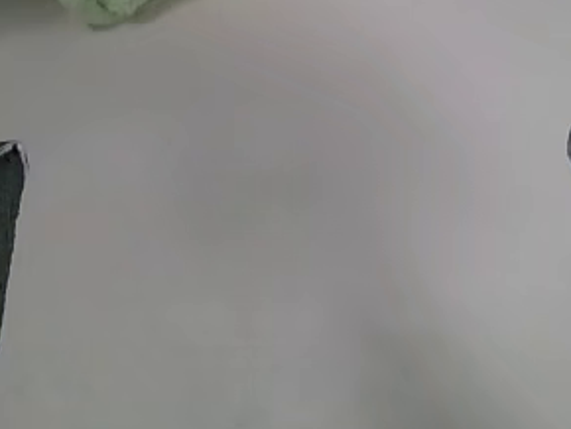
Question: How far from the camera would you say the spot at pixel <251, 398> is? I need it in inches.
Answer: ~9.5 inches

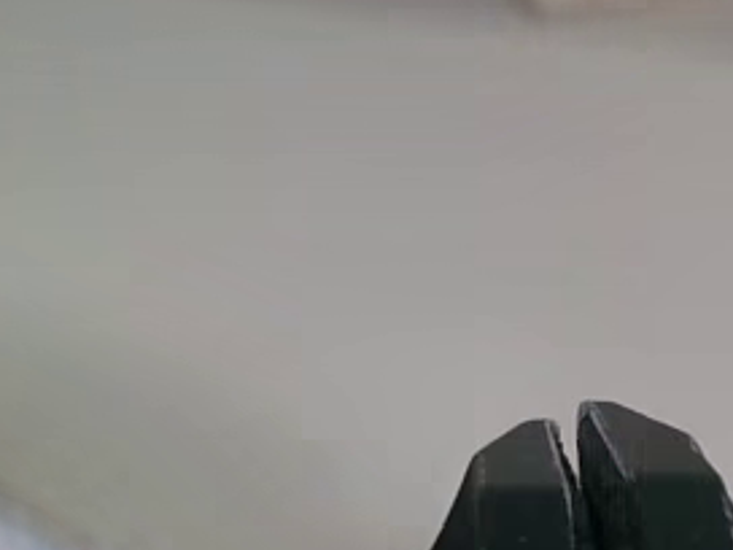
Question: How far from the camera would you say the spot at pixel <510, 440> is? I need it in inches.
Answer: ~3.4 inches

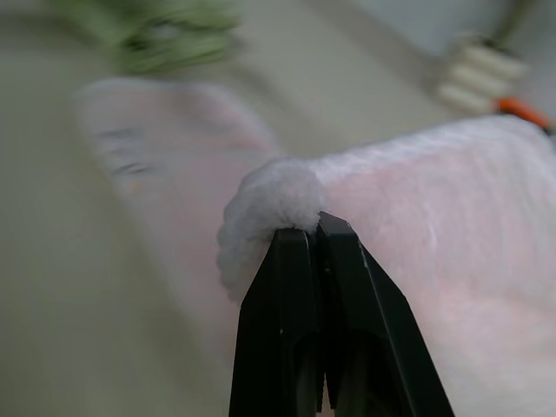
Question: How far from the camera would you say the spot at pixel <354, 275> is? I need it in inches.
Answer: ~2.6 inches

